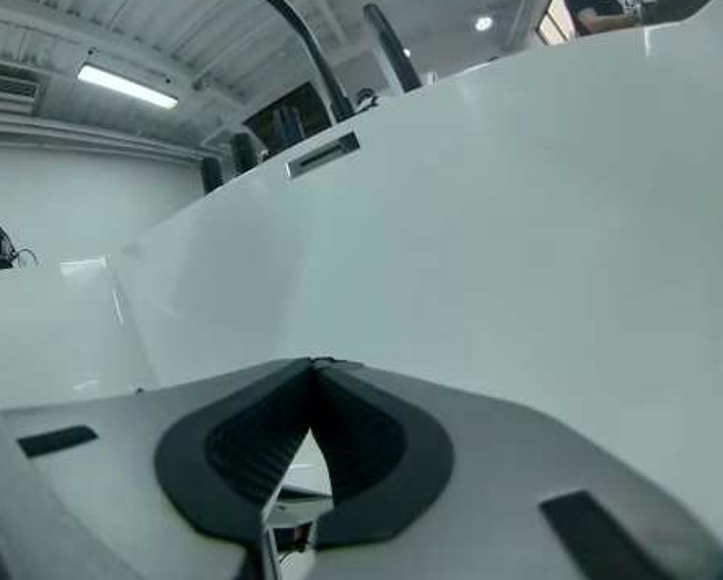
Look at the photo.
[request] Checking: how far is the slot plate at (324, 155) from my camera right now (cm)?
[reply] about 28.0 cm
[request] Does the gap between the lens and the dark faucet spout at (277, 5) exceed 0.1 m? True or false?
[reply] true
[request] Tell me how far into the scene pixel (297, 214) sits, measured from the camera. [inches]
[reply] about 12.2 in
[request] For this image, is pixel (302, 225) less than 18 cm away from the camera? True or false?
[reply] false
